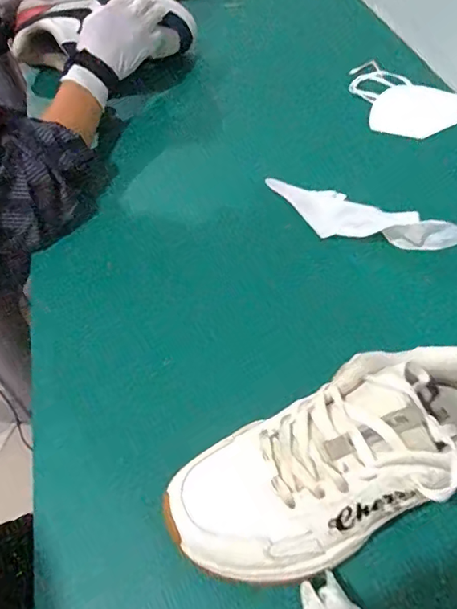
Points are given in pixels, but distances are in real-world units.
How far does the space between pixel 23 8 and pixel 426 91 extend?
2.031 ft

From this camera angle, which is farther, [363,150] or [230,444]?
[363,150]

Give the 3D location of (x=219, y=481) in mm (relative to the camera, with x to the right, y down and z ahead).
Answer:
(-6, 117, 356)

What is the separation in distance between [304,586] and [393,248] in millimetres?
326

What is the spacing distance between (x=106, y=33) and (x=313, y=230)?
1.258 ft

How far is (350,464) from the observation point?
343mm

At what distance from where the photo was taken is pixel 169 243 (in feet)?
1.713

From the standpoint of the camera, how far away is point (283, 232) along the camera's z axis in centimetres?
55.3

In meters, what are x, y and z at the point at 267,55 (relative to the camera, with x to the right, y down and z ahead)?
(0.064, -0.405, 0.778)

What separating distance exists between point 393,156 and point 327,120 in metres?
0.103

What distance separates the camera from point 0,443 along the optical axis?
3.765 feet

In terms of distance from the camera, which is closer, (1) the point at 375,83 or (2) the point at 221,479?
(2) the point at 221,479

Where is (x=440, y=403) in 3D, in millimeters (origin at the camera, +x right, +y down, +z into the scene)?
(164, 74, 410)

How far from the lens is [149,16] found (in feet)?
2.103

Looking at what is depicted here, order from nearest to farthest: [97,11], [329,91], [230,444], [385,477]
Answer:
[385,477] → [230,444] → [97,11] → [329,91]

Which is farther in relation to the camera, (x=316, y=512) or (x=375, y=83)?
(x=375, y=83)

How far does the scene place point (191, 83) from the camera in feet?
2.310

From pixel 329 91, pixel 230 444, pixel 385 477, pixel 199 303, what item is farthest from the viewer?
pixel 329 91

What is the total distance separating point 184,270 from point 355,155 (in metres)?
0.292

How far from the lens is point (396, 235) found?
0.530 metres

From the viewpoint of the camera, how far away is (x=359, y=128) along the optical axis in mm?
663

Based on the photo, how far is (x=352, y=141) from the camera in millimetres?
652

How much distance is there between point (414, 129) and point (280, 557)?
540 millimetres
